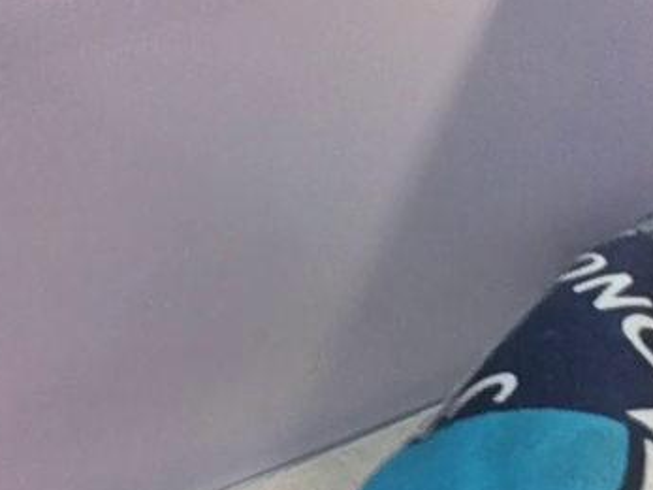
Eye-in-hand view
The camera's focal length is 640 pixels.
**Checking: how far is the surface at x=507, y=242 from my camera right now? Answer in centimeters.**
74.3 centimeters

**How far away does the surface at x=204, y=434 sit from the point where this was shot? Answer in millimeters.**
656 millimeters

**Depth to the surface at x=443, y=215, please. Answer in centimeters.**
70.2 centimeters

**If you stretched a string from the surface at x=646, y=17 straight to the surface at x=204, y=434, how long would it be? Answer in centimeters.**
75.6 centimeters

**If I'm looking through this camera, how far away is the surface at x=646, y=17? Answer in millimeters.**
746 millimeters

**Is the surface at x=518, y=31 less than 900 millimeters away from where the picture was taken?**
yes

